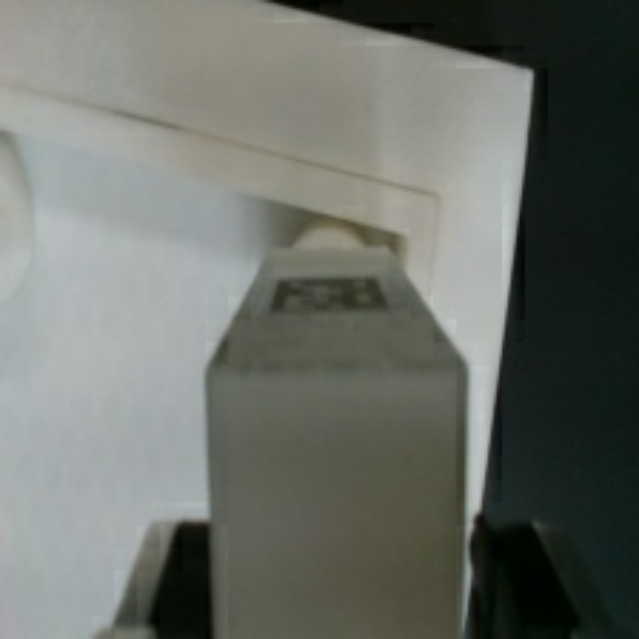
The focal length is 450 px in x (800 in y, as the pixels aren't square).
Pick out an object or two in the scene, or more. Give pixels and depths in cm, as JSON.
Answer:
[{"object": "held leg", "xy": [335, 429], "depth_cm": 5.5}]

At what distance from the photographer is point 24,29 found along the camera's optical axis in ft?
0.37

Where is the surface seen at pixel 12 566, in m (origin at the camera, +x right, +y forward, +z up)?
(-0.112, 0.162, -0.051)

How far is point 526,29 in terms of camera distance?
13.7cm

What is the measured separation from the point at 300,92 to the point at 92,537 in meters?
0.12

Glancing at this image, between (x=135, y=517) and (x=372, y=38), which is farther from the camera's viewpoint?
(x=135, y=517)

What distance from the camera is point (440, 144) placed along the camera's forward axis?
0.377ft

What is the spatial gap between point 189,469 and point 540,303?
12.2cm

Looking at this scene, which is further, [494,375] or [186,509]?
[186,509]

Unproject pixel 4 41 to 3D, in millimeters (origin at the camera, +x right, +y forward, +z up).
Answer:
(-81, 114, 39)

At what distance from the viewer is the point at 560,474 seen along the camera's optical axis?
154mm

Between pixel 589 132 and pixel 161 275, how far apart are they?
0.14 meters

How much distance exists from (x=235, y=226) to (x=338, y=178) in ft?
0.14

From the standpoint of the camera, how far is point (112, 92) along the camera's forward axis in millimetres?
115

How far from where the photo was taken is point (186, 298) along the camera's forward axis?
0.15 m

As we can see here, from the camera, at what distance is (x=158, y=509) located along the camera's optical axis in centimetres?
15.9

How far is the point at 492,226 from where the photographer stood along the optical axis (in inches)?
4.61
